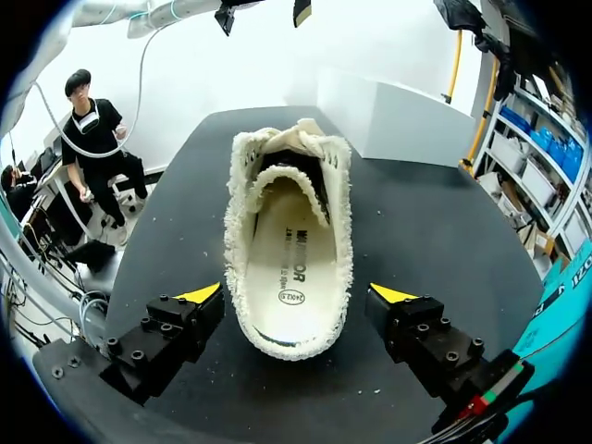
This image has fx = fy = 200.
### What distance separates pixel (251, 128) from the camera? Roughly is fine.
41 centimeters

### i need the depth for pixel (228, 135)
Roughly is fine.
38 centimeters

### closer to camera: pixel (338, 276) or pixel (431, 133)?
Pixel (338, 276)

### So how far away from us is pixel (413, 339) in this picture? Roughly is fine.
5 centimeters

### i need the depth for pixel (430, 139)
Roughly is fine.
30 centimeters

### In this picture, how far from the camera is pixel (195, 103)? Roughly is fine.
114 centimeters

